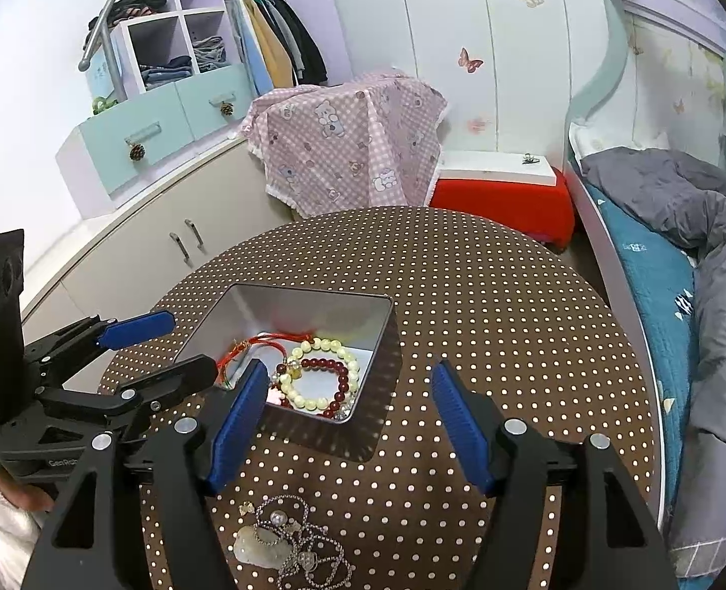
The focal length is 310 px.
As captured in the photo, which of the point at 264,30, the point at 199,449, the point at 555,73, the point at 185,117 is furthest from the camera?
the point at 555,73

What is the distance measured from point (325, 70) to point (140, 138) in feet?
3.260

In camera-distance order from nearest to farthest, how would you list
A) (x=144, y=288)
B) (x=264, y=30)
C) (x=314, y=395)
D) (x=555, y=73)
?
(x=314, y=395), (x=144, y=288), (x=264, y=30), (x=555, y=73)

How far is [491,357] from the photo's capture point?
226mm

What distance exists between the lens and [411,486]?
16.7cm

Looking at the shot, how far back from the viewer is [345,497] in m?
0.168

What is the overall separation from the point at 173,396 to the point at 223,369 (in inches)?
5.10

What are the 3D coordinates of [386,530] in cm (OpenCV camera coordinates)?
(1.6, 14.2, 14.8)

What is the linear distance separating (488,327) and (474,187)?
115.3 cm

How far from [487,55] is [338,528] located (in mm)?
1660

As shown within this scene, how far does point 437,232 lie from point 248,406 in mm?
317

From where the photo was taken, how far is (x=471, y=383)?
0.214 meters

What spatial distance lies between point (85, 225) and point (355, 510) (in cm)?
108.6

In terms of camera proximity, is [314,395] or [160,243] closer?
[314,395]

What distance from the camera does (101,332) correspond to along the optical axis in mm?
151

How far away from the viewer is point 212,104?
0.848 metres

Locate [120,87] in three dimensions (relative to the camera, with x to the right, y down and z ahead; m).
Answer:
(-0.713, -0.616, 0.549)

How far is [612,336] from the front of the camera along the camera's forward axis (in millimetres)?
207

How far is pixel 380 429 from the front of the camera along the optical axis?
19.9cm

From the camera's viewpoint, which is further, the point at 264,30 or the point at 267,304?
the point at 264,30

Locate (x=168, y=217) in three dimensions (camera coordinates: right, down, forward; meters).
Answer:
(-0.538, -0.214, 0.724)

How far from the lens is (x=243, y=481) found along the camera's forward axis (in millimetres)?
182

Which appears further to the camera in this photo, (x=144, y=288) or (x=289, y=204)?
(x=289, y=204)
